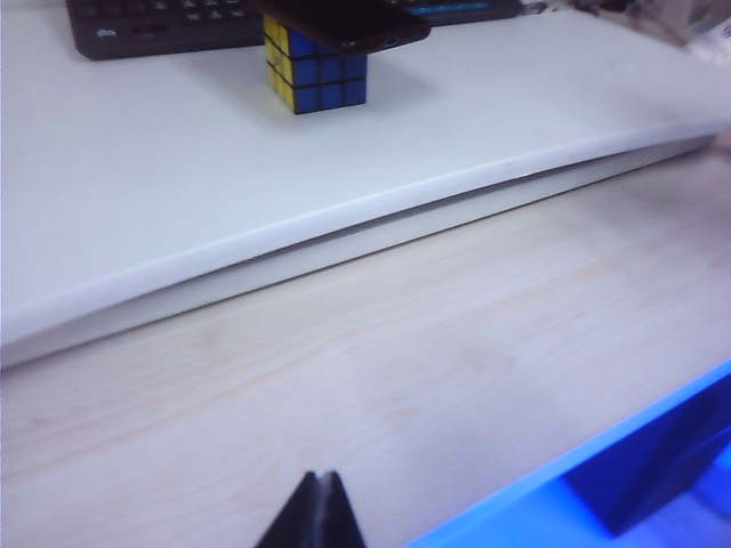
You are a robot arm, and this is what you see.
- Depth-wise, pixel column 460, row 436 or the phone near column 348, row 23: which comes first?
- Pixel column 460, row 436 is closer to the camera.
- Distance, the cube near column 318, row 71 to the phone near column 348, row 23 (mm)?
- Around 47 mm, point to point.
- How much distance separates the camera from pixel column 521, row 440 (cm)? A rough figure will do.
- It's roughly 25 cm from the lens.
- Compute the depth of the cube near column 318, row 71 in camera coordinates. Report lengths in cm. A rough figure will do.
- The cube near column 318, row 71 sits about 36 cm away.
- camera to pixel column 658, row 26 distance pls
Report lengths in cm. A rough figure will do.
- I'd say 63 cm.
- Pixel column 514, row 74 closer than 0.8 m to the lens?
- Yes.
